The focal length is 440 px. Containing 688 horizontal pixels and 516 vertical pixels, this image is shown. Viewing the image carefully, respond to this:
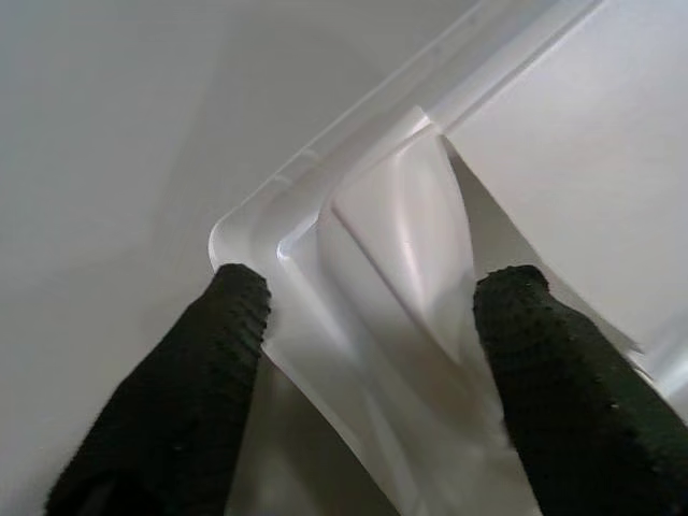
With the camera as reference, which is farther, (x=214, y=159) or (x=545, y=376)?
(x=214, y=159)

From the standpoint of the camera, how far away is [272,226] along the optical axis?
4.70 inches

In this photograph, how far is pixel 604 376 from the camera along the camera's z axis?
0.061 metres

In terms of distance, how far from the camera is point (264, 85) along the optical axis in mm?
142

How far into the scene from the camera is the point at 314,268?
0.110 meters

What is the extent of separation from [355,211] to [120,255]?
0.209 feet

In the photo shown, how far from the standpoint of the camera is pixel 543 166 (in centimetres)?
10.7

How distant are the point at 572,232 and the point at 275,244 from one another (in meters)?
0.075

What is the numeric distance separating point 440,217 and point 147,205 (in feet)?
0.262

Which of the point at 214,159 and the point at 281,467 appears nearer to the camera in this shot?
the point at 281,467

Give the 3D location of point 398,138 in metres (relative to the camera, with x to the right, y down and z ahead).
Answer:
(0.015, -0.030, 0.112)

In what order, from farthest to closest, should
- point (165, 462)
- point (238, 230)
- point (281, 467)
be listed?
point (238, 230) → point (281, 467) → point (165, 462)

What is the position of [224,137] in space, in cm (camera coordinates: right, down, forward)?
(-3.5, -3.5, 13.2)

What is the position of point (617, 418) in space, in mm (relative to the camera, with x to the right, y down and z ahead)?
(36, 22, 56)

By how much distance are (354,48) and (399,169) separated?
64 millimetres

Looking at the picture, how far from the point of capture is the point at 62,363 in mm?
101

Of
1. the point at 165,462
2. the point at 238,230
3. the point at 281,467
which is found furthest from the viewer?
the point at 238,230

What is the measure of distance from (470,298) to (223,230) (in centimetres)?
6.7

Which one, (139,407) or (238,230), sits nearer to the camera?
(139,407)

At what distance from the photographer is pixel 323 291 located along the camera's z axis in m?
0.107

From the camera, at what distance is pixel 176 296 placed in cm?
10.9

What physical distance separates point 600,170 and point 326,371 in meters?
0.083

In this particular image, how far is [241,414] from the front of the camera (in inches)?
2.86
